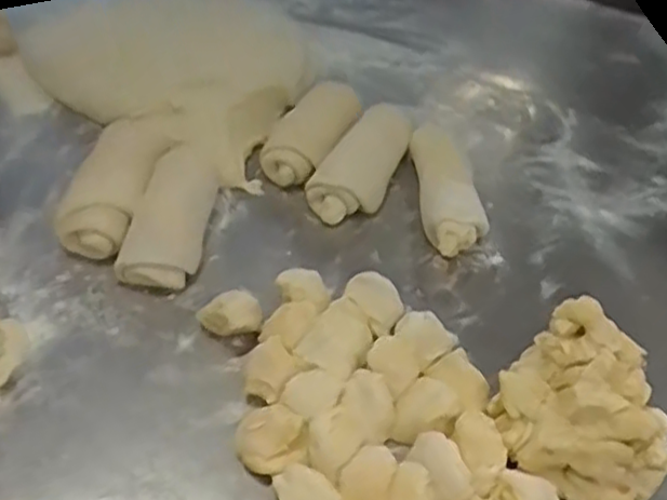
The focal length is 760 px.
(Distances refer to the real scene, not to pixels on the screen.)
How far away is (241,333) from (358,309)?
0.09 m

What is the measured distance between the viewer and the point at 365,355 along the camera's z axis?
523 mm

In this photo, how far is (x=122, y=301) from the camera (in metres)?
0.58

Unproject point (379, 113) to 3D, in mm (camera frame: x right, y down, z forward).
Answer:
(43, -126, 703)

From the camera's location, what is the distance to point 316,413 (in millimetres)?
489

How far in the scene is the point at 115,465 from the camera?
18.78 inches

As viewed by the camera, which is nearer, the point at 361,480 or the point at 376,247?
the point at 361,480

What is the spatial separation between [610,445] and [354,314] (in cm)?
19.1

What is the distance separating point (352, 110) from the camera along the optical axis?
730mm

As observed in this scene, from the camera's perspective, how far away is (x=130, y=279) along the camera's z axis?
0.58 metres

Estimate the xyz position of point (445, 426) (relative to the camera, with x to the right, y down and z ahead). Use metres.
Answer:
(0.073, 0.115, 0.494)

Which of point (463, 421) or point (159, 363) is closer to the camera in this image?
point (463, 421)

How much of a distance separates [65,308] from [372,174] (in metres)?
0.28

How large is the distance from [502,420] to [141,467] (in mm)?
237

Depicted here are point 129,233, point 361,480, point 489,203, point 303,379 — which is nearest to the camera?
point 361,480

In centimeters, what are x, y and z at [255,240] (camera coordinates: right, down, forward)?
(-6.7, -0.8, 64.8)

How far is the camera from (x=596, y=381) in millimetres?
479

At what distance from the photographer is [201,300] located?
585mm

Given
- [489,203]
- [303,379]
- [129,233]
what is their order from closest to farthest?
[303,379], [129,233], [489,203]

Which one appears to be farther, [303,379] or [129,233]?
[129,233]

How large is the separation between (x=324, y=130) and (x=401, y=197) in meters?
0.11

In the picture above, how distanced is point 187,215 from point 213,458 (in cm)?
21.3

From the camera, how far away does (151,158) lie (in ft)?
2.14
